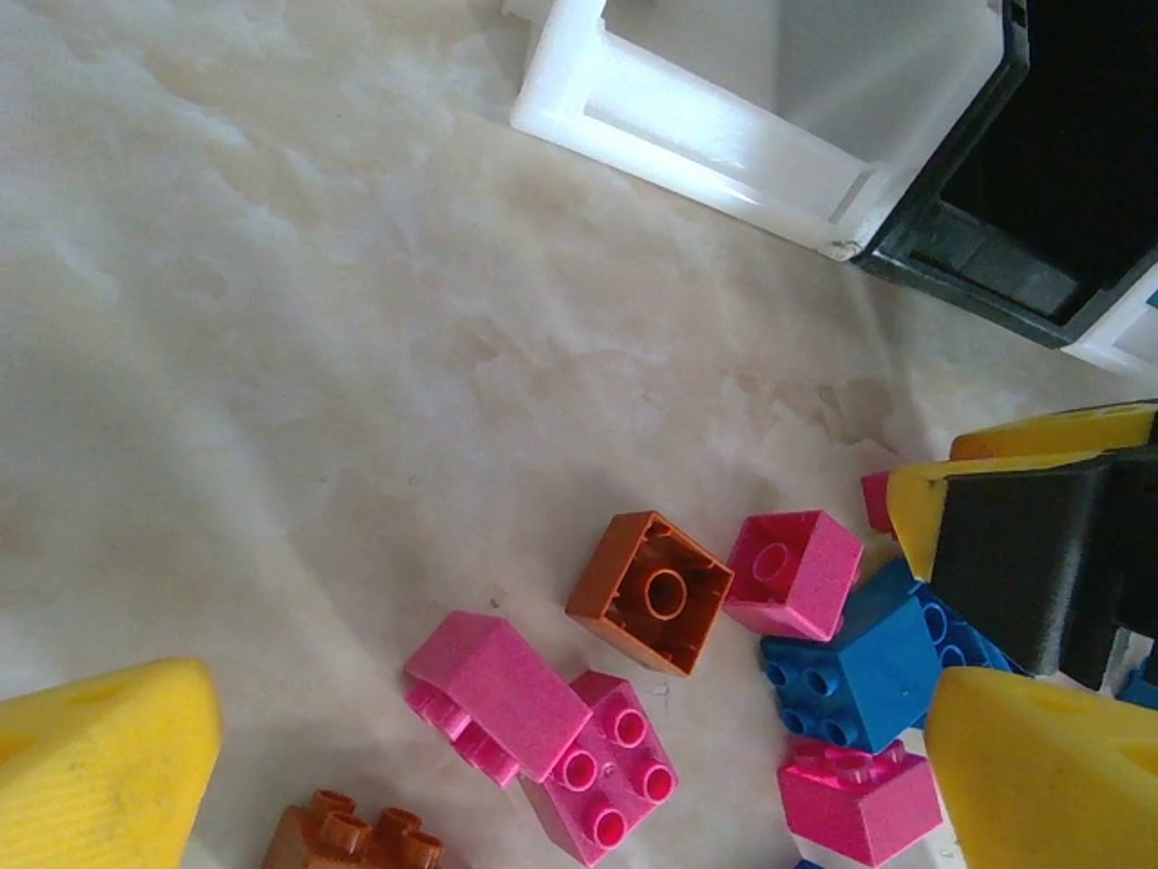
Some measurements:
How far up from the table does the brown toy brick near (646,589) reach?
About 24 millimetres

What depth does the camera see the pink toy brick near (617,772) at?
About 173 millimetres

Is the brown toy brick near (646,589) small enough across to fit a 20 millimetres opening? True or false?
False

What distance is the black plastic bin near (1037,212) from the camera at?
About 287 millimetres

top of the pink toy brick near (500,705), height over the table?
About 32 millimetres

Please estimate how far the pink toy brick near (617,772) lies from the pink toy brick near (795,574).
About 70 millimetres

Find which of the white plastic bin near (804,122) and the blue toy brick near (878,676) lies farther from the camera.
The white plastic bin

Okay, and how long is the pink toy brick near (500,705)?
About 43 millimetres

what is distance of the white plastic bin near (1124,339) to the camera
About 287 millimetres

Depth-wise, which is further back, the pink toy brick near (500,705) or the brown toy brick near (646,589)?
The brown toy brick

